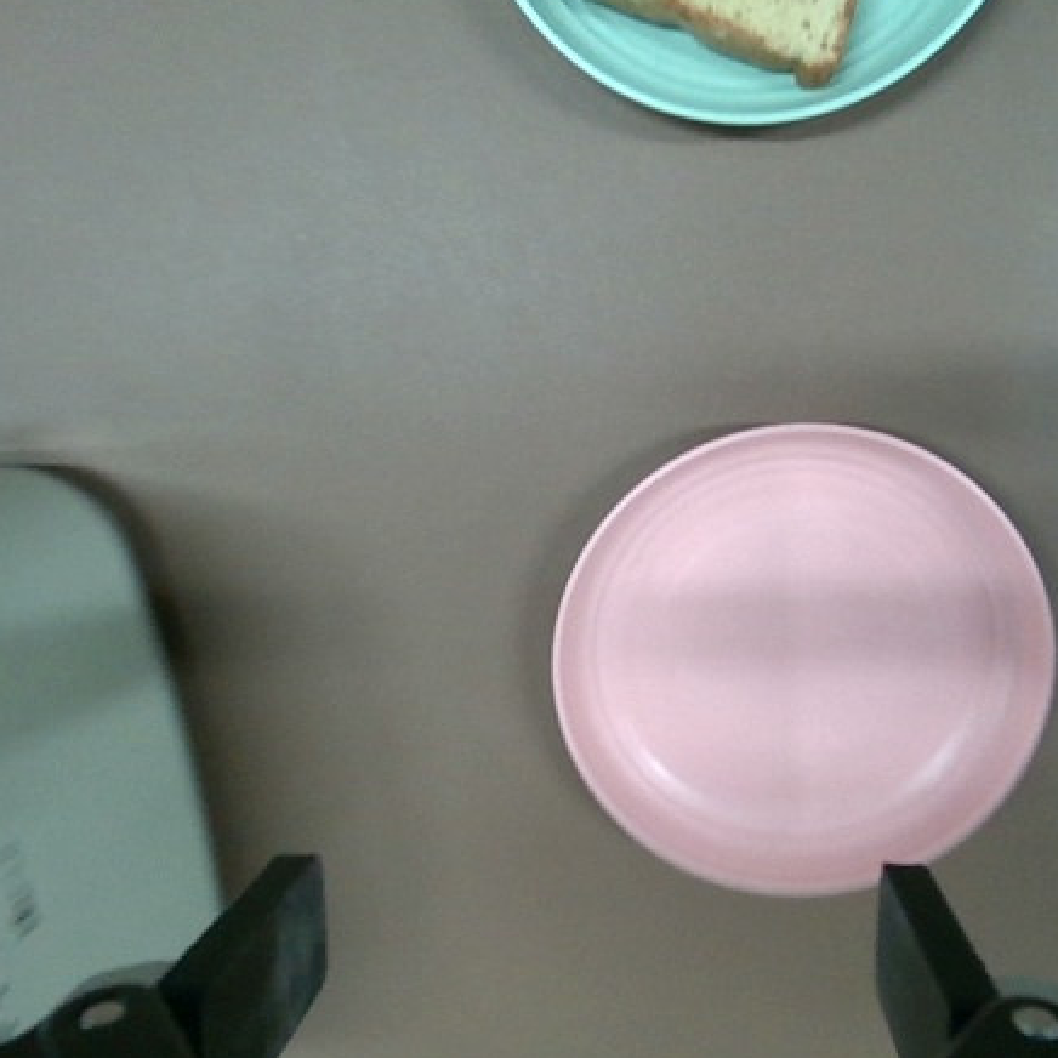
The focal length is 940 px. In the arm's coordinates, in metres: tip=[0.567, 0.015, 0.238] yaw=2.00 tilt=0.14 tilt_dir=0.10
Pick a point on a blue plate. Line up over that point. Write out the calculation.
Blue plate: at (911, 13)
Going straight down, the gripper lands at: (662, 588)
Offset right in the picture ≈ 0.091 m
Offset up in the picture ≈ 0.211 m
Picture right, in the arm's axes = (cos(yaw), sin(yaw)) = (cos(2.00), sin(2.00)) = (-0.416, 0.909)
Picture up, in the arm's axes = (-sin(yaw), cos(yaw)) = (-0.909, -0.416)
Move = offset right × picture right + offset up × picture up = 0.091 × (-0.416, 0.909) + 0.211 × (-0.909, -0.416) = (-0.230, -0.005) m
Goal = tip + move = (0.567, 0.015) + (-0.230, -0.005) = (0.337, 0.010) m
Distance to move = √((-0.230)² + (-0.005)²) = 0.230 m
Lined up before moving (within 0.02 m)? 0.230 ≥ 0.02, so no
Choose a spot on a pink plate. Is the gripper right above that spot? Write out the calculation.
Pink plate: at (804, 646)
Going straight down, the gripper lands at: (662, 588)
Offset right in the picture ≈ 0.060 m
Offset up in the picture ≈ -0.026 m
Picture right, in the arm's axes = (cos(yaw), sin(yaw)) = (cos(2.00), sin(2.00)) = (-0.416, 0.909)
Picture up, in the arm's axes = (-sin(yaw), cos(yaw)) = (-0.909, -0.416)
Move = offset right × picture right + offset up × picture up = 0.060 × (-0.416, 0.909) + (-0.026) × (-0.909, -0.416) = (-0.001, 0.065) m
Goal = tip + move = (0.567, 0.015) + (-0.001, 0.065) = (0.566, 0.080) m
Distance to move = √((-0.001)² + 0.065²) = 0.065 m
Lined up (within 0.02 m)? 0.065 ≥ 0.02, so no
